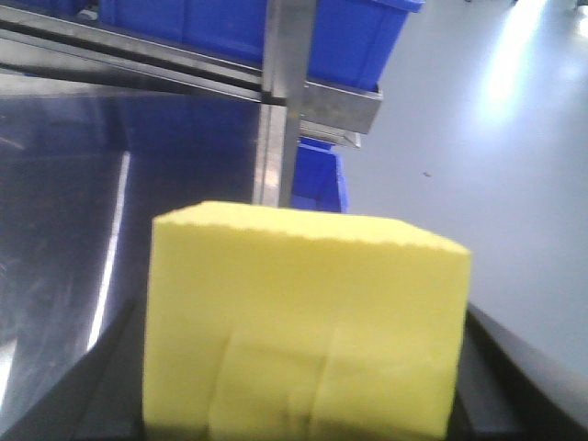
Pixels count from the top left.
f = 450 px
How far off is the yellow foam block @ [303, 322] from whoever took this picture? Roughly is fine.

Around 0.08 meters.

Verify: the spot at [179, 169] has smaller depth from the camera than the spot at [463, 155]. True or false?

True.

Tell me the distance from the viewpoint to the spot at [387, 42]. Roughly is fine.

Roughly 0.71 meters.

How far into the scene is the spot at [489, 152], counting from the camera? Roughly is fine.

Approximately 2.79 meters.

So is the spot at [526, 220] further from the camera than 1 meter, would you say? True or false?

True.

